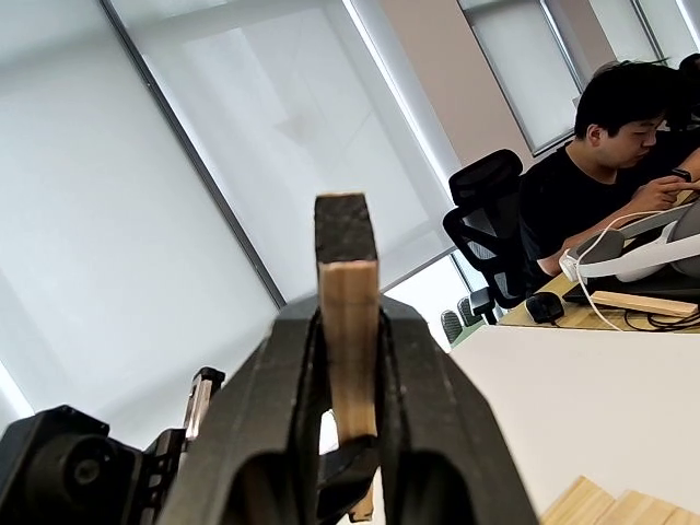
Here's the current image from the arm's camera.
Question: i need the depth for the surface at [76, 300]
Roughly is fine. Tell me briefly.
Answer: Relative to the camera, the surface at [76, 300] sits at a depth of 130 cm.

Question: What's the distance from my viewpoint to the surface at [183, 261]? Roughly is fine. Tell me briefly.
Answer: In camera coordinates, the surface at [183, 261] has a depth of 144 cm.

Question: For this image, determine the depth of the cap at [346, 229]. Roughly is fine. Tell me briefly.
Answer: Seen from the camera, the cap at [346, 229] lies at a depth of 8 cm.

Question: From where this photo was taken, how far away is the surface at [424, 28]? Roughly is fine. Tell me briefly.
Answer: Seen from the camera, the surface at [424, 28] lies at a depth of 160 cm.

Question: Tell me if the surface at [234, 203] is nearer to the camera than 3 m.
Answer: yes

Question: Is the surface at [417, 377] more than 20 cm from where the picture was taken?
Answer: no

